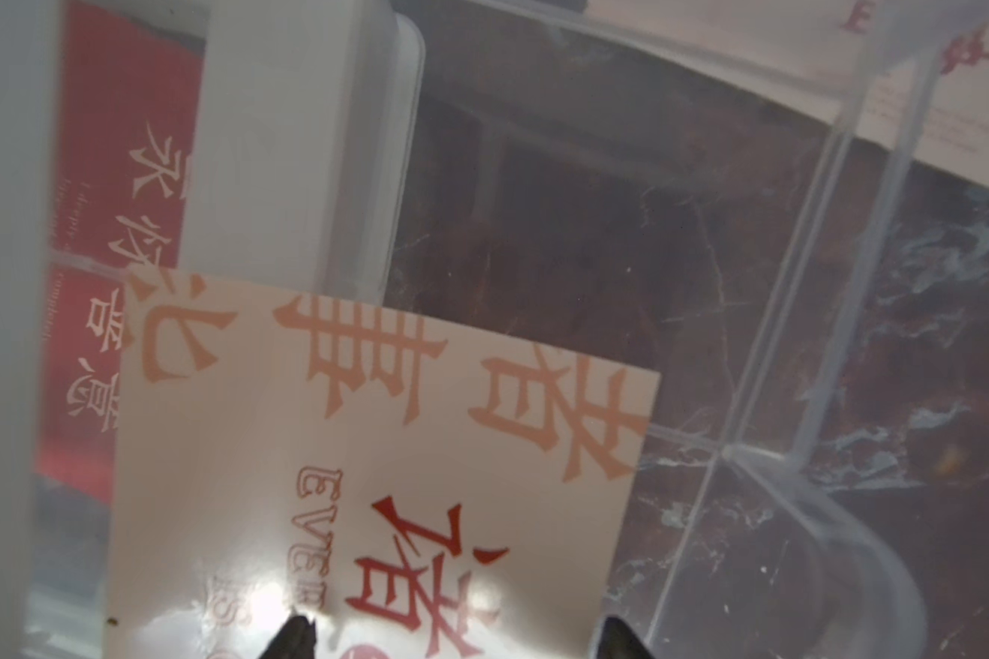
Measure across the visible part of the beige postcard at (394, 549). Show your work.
Actual size ~ 9.8 cm
Endpoints: (111, 531), (610, 563)
Apparent size = sqrt((610 - 111)**2 + (563 - 531)**2) = 500 px
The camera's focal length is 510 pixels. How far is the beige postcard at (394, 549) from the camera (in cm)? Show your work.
Distance from the camera = focal length * actual size / apparent size = 510 * 9.8 / 500 = 10.0 cm
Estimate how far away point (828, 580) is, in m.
0.174
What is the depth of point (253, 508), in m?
0.100
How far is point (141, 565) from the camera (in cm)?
10.3
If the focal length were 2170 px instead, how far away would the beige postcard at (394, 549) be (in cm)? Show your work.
Distance from the camera = focal length * actual size / apparent size = 2170 * 9.8 / 500 = 42.5 cm
